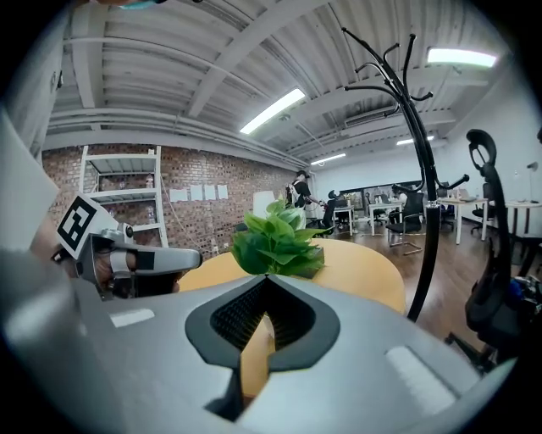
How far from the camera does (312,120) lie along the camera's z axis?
2.642 m

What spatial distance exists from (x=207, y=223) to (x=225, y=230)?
43.7 centimetres

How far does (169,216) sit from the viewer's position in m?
1.862

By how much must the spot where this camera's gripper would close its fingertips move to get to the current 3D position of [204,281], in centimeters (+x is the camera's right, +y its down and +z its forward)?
(-29.5, 27.2, 41.8)

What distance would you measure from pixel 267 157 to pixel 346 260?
3.783m

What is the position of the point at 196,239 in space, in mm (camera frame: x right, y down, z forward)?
(-1344, 501, 2194)

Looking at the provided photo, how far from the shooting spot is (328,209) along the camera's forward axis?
7.931ft

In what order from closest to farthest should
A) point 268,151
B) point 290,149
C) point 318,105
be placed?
1. point 318,105
2. point 268,151
3. point 290,149

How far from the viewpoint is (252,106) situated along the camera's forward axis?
6.697ft

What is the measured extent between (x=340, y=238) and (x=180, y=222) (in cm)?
362.0

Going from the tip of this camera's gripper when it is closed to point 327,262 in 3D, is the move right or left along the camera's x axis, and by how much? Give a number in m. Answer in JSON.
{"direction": "right", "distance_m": 0.290}

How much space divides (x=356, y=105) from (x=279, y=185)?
3.024 metres

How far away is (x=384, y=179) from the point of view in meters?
3.524

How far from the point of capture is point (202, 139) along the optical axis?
7.669 ft

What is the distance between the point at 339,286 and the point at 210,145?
3.106 metres

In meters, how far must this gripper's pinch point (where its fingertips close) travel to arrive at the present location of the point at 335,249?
0.733

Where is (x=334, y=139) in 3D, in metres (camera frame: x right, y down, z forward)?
(1.840, -2.064, 3.099)

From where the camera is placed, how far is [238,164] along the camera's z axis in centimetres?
300.2

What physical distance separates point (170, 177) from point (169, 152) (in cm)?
49.0

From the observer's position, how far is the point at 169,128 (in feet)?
5.270

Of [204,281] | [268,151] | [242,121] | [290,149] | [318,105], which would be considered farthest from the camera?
[290,149]

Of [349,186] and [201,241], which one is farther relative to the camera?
[349,186]

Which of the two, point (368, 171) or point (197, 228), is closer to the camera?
point (197, 228)

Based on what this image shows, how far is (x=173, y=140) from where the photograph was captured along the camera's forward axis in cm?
188.4

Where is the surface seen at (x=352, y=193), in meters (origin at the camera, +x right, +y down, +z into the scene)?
(3.362, -0.762, 4.575)

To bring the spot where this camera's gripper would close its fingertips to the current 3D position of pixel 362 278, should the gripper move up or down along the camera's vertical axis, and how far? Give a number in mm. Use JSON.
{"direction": "down", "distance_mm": 189}

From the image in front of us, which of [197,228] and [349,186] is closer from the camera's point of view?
[197,228]
